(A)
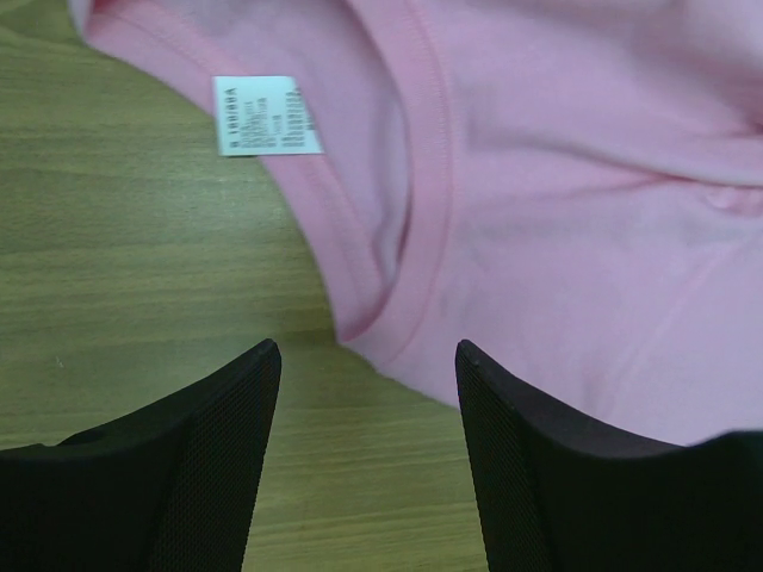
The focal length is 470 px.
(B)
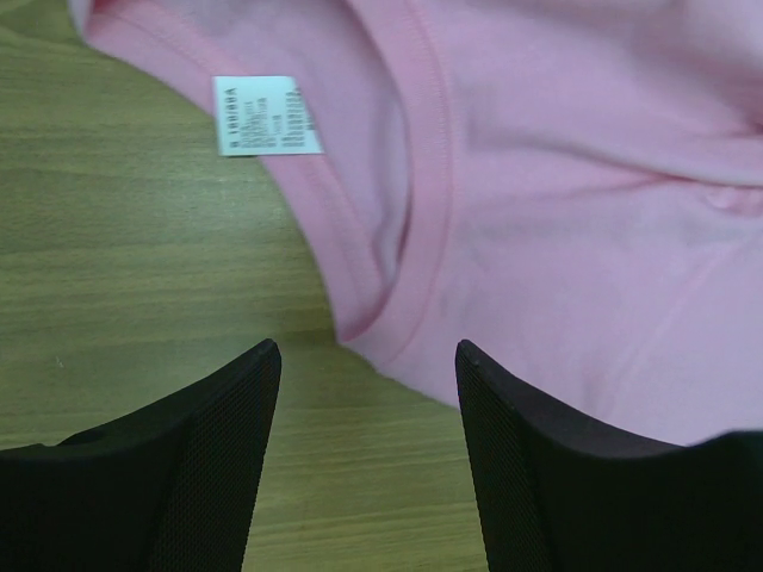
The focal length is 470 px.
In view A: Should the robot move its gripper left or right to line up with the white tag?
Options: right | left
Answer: left
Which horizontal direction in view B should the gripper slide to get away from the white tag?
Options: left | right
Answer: right
